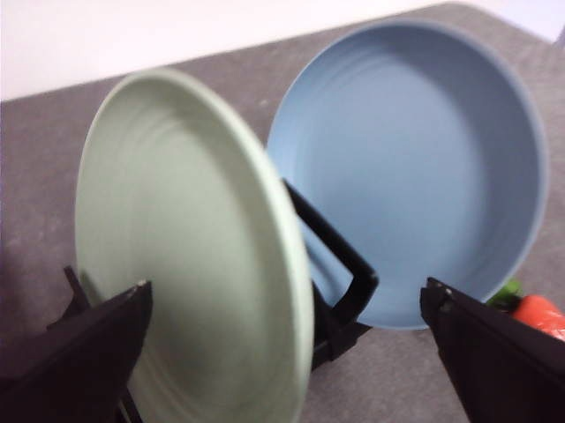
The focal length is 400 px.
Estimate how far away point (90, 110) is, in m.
0.48
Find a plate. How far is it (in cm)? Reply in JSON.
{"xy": [407, 134], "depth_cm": 28.7}
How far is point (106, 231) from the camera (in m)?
0.24
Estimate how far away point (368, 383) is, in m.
0.29
